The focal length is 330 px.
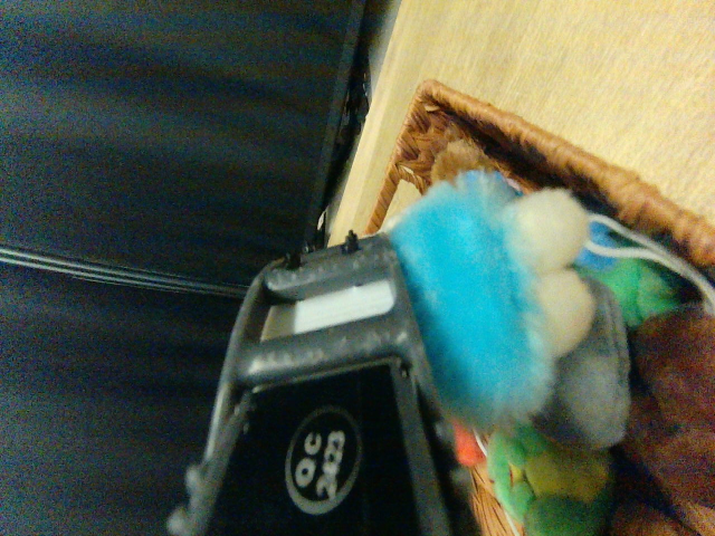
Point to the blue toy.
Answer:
[476, 295]

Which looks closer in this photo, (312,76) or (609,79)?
(609,79)

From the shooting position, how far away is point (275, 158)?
62.8 centimetres

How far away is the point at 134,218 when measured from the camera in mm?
601

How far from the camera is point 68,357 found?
63.6 centimetres

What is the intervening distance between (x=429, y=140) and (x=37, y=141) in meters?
0.612

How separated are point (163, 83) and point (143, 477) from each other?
0.742 m

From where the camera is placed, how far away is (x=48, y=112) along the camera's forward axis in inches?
19.92

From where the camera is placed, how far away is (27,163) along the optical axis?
52.2cm

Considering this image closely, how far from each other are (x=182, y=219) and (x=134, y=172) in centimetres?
11.2

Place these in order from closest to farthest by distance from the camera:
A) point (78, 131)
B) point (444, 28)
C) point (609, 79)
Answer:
point (609, 79) → point (444, 28) → point (78, 131)

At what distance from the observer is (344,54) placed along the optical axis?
1.921 feet

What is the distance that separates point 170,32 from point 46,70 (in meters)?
0.193

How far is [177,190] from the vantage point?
0.602 m

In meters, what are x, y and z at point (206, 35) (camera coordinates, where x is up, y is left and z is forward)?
(0.354, 0.203, 0.525)

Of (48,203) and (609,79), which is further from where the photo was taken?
(48,203)

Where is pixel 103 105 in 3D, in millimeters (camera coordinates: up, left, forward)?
(237, 368, 524)

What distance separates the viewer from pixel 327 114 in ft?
2.036
